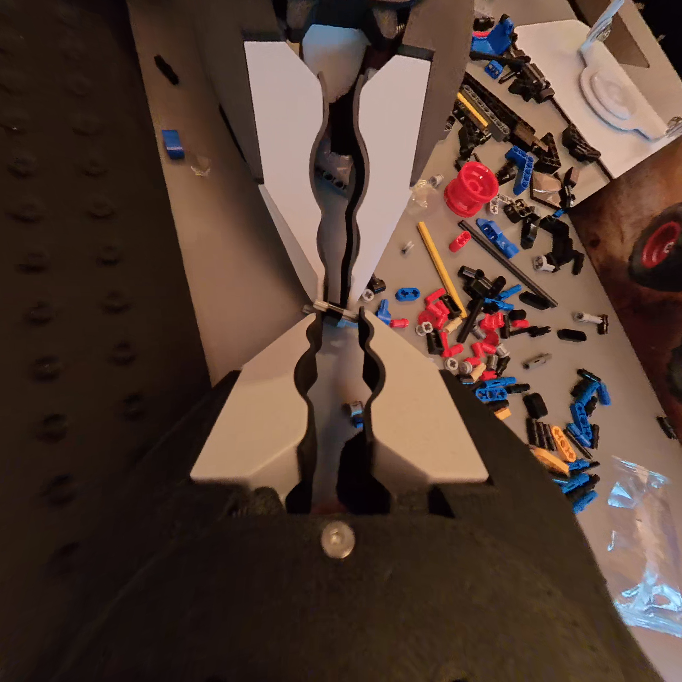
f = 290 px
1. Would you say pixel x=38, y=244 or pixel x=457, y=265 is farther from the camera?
pixel x=457, y=265
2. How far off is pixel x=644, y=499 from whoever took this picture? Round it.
roughly 19 centimeters
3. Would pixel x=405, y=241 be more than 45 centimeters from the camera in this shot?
no
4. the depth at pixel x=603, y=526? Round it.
roughly 18 centimeters
